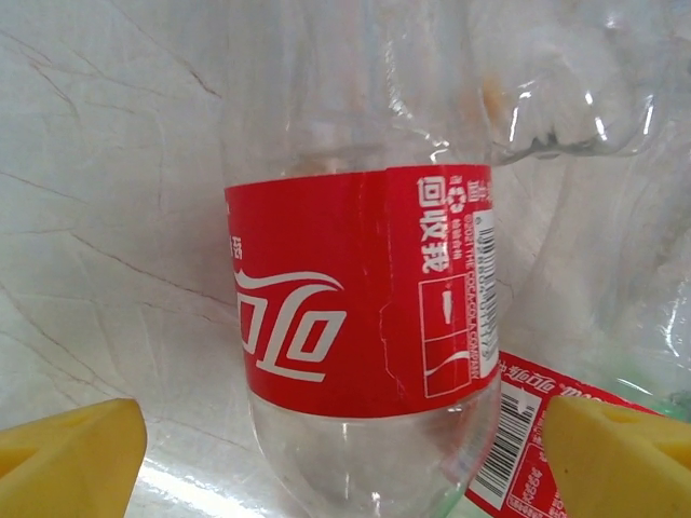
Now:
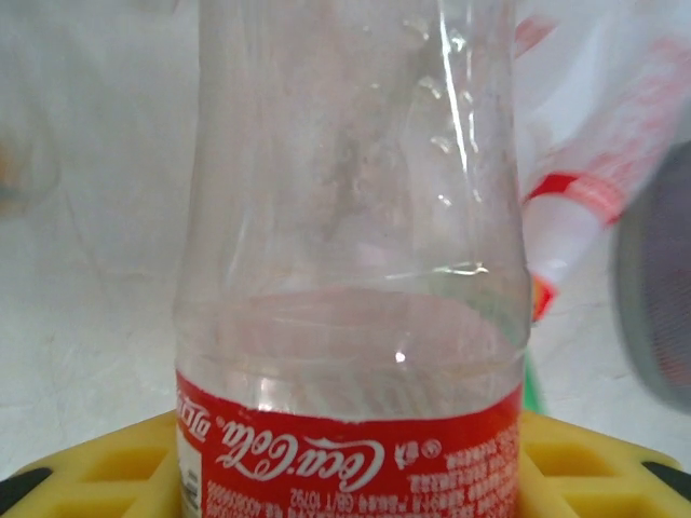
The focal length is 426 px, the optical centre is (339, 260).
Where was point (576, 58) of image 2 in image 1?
out of view
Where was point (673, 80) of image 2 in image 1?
out of view
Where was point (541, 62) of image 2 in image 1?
out of view
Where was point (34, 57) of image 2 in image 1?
[481, 26]
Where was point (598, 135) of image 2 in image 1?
out of view
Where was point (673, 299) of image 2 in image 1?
out of view
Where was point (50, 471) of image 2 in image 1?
on the gripper
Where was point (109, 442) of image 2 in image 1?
on the gripper
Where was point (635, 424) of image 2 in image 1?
out of view
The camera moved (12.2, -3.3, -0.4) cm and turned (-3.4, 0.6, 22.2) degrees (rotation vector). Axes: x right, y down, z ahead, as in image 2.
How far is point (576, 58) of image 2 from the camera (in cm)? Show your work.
In image 1: out of view, so can't triangulate
Depth: about 18.3 cm
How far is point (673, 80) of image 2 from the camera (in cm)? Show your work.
In image 1: out of view, so can't triangulate
Depth: about 22.8 cm
